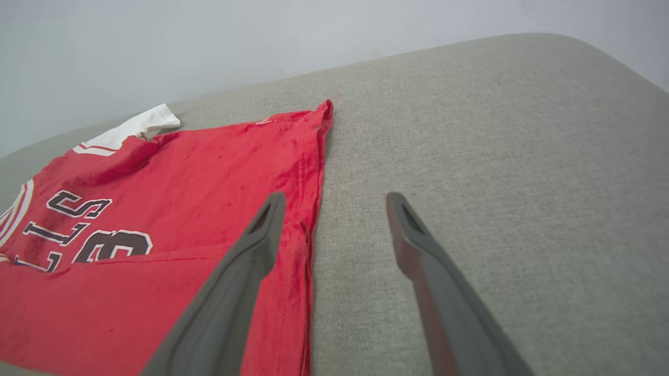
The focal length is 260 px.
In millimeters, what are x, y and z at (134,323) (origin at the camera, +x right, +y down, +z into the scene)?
(-135, 95, 167)

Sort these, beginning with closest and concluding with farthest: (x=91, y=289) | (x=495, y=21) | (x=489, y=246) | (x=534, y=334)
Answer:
(x=534, y=334) → (x=489, y=246) → (x=91, y=289) → (x=495, y=21)

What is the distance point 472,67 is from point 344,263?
0.904 feet

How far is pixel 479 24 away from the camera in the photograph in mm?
471

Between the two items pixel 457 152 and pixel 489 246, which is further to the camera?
pixel 457 152

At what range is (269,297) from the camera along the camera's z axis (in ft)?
0.515

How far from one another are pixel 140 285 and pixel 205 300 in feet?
0.558

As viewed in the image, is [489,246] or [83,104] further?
[83,104]

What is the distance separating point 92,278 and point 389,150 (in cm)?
26.4

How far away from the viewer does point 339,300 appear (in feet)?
0.512

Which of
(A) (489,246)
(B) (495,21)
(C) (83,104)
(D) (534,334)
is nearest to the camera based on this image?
(D) (534,334)

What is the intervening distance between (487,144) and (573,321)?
133 millimetres

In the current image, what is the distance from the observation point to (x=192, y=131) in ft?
0.985

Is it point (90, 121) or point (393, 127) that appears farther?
point (90, 121)

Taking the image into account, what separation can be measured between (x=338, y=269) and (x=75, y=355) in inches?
7.41

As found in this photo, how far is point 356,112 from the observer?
0.897 ft

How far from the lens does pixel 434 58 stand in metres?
0.330

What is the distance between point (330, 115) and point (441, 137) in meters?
0.110

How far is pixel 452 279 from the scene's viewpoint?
6.9 centimetres

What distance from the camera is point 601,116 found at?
0.685ft

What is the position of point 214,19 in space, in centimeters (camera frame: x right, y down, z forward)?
(-22.2, -30.8, 46.9)

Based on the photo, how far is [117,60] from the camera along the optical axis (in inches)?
20.57

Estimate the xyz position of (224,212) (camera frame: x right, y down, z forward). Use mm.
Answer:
(-91, 24, 213)
